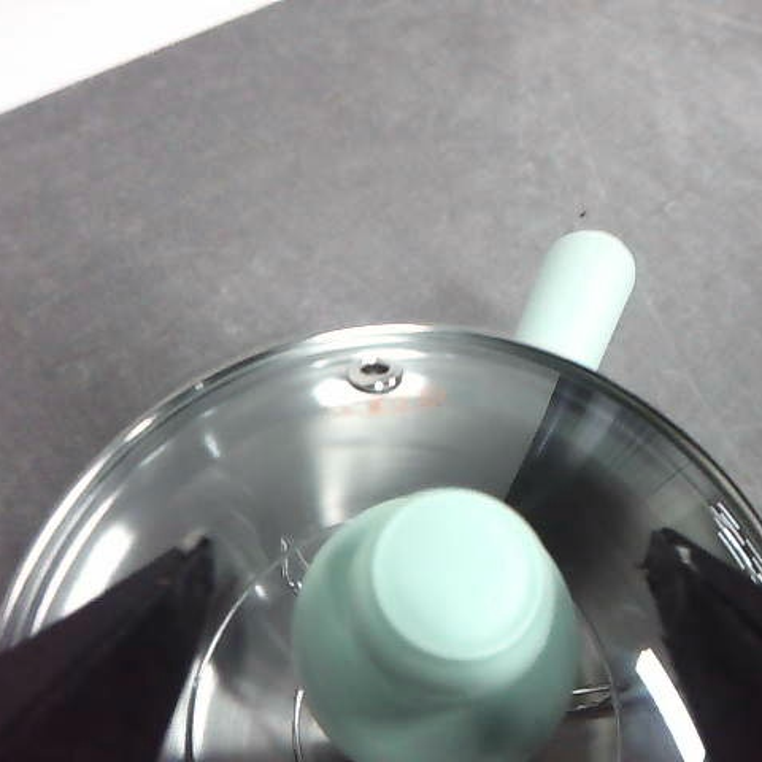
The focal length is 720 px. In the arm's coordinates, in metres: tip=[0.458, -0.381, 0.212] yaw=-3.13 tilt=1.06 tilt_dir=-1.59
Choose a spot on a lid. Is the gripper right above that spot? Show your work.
Lid: pixel (316, 429)
Spot straight below the gripper: (438, 554)
Gap right in the picture ≈ -0.027 m
Gap up in the picture ≈ 0.047 m
Picture right, in the arm's axes = (cos(yaw), sin(yaw)) = (cos(-3.13), sin(-3.13)) = (-1.000, -0.012)
Picture up, in the arm's axes = (-sin(yaw), cos(yaw)) = (0.012, -1.000)
Move = gap right * picture right + gap up * picture up = -0.027 * (-1.000, -0.012) + 0.047 * (0.012, -1.000) = (0.028, -0.047) m
Goal = tip + move = (0.458, -0.381) + (0.028, -0.047) = (0.486, -0.428) m
Distance to move = sqrt(0.028^2 + (-0.047)^2) = 0.055 m
Lined up (within 0.02 m)? 0.055 >= 0.02, so no
